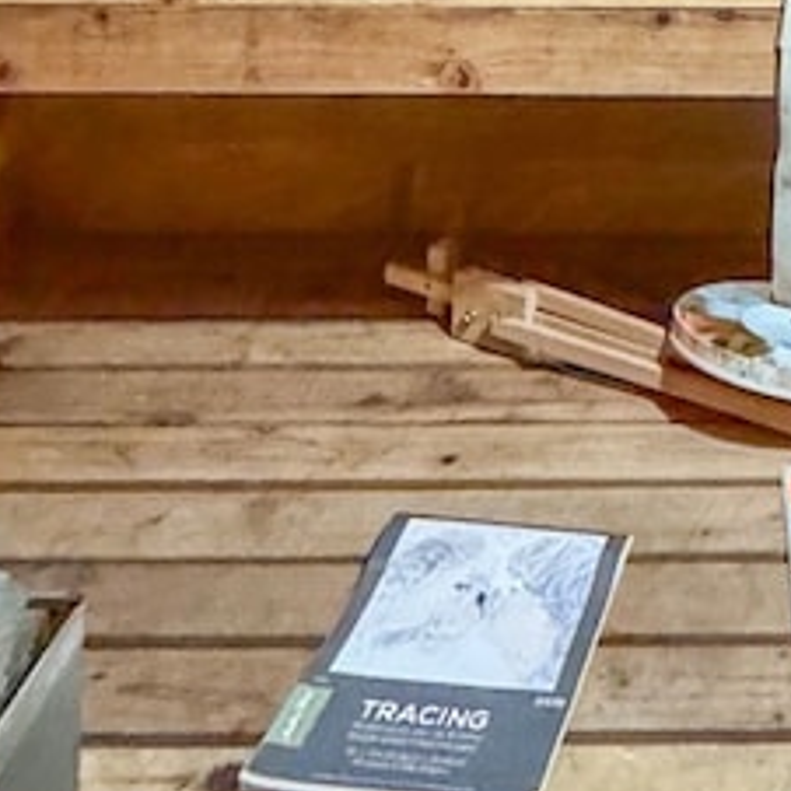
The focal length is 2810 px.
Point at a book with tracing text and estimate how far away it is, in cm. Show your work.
Location: (446, 670)
Edges: (250, 789), (617, 533)
Size in pixels = √((617 − 250)² + (789 − 533)²) = 447 px
Real size ≈ 36.8 cm
Distance from the camera = focal length × real size ÷ size in pixels = 2810 × 36.8 ÷ 447 = 231.3 cm
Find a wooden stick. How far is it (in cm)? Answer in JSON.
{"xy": [596, 344], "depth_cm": 290.0}
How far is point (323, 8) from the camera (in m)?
2.772
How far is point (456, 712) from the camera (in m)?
2.255
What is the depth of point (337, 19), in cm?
277.4
